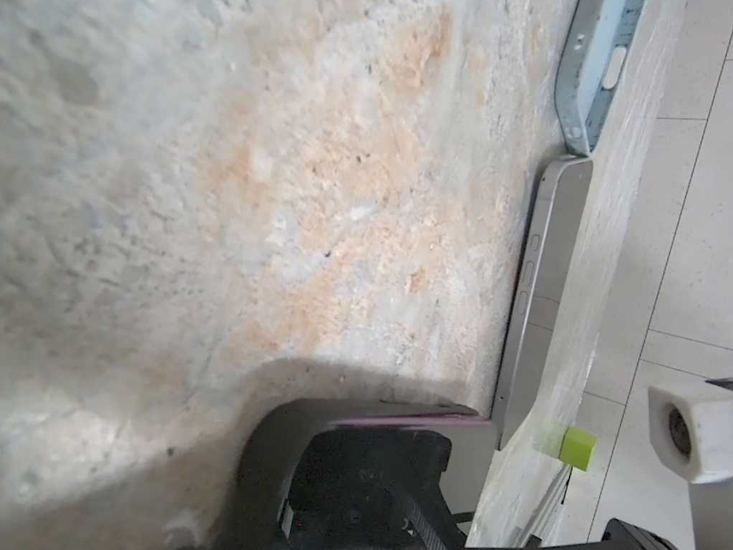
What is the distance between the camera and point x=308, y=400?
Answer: 11.1 centimeters
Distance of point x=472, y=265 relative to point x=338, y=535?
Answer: 11.0 centimeters
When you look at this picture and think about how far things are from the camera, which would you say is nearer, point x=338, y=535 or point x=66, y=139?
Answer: point x=66, y=139
